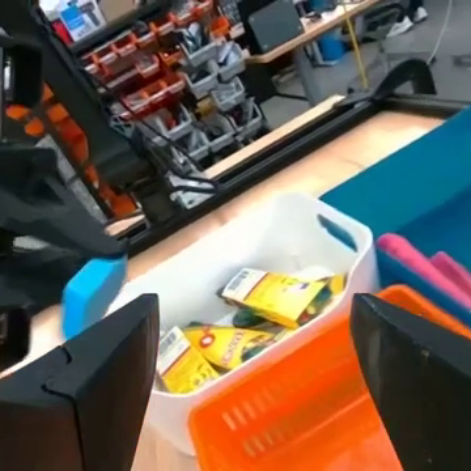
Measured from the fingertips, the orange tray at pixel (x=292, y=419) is 7.0 inches away.
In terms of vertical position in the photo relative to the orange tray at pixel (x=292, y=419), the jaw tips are further up.
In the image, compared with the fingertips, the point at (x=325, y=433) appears lower.
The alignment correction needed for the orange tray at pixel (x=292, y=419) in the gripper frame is 1.5 inches right and 5.4 inches down.
